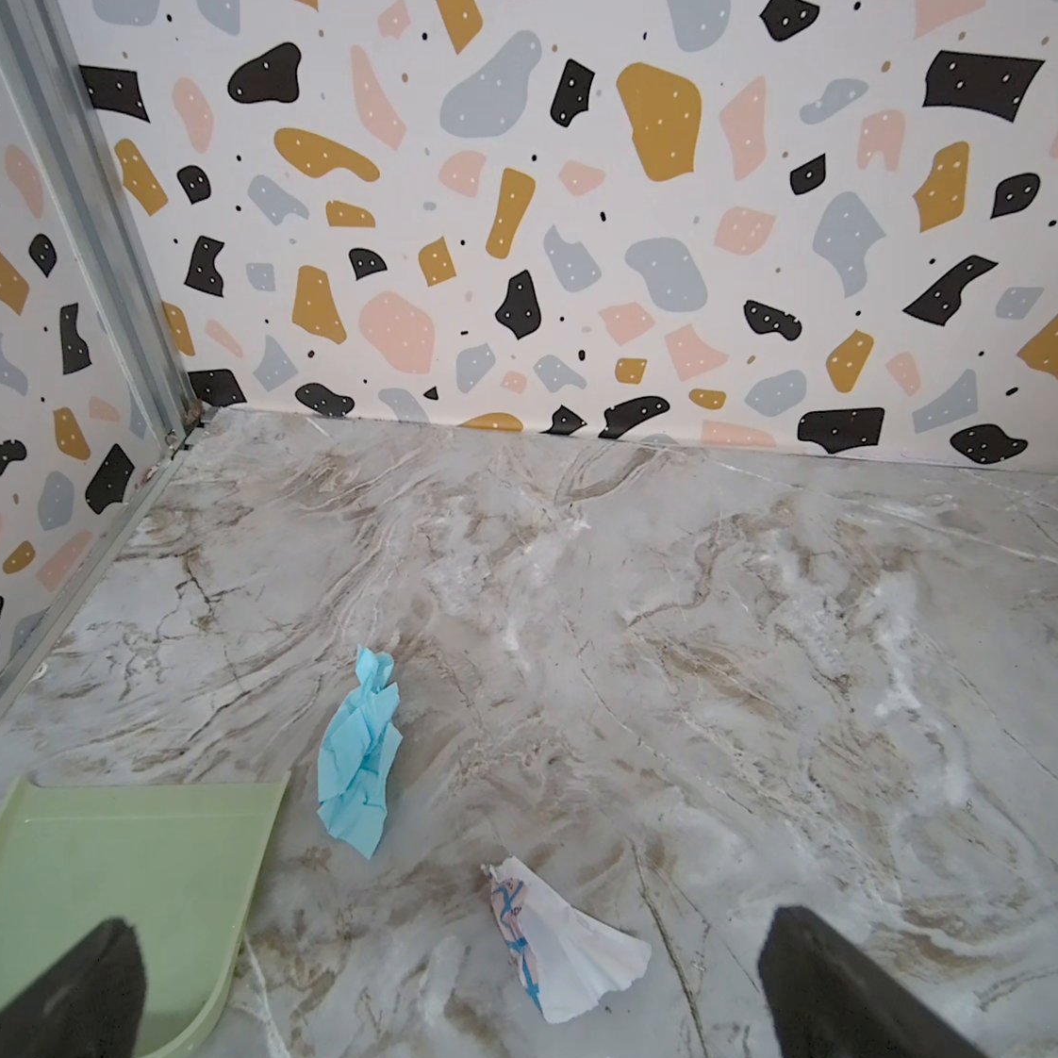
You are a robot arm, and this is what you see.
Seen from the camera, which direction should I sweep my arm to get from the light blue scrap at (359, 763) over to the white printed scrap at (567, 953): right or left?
right

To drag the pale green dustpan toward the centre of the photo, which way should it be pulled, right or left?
right

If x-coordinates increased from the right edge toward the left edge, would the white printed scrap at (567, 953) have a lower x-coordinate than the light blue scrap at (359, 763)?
yes

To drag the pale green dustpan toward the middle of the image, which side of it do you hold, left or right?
right

